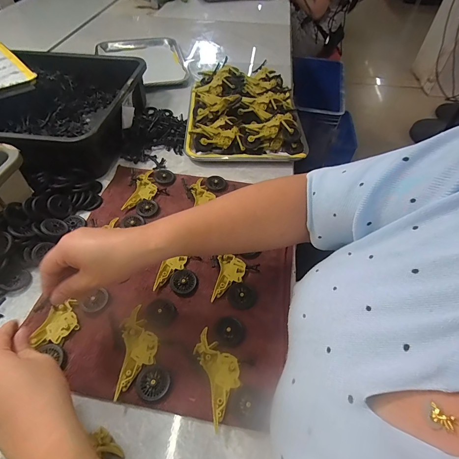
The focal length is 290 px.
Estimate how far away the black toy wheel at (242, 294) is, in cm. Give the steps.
Edge pixels: (227, 296), (257, 296)
Physical size ≈ 4.2 cm
Size in the image = 257 − 227 = 30 px
Distance from the camera = focal length × physical size / size in the image = 290 × 4.2 / 30 = 40.6 cm
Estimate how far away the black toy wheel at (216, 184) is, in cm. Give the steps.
Edge pixels: (204, 184), (227, 184)
Physical size ≈ 4.3 cm
Size in the image = 227 − 204 = 23 px
Distance from the camera = focal length × physical size / size in the image = 290 × 4.3 / 23 = 54.2 cm
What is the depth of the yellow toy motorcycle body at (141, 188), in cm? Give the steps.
Edge pixels: (149, 170), (129, 209)
Physical size ≈ 8.1 cm
Size in the image = √((149 − 129)² + (209 − 170)²) = 44 px
Distance from the camera = focal length × physical size / size in the image = 290 × 8.1 / 44 = 53.4 cm
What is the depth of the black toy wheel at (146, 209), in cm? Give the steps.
Edge pixels: (135, 209), (159, 209)
Physical size ≈ 4.1 cm
Size in the image = 159 − 135 = 24 px
Distance from the camera = focal length × physical size / size in the image = 290 × 4.1 / 24 = 49.5 cm
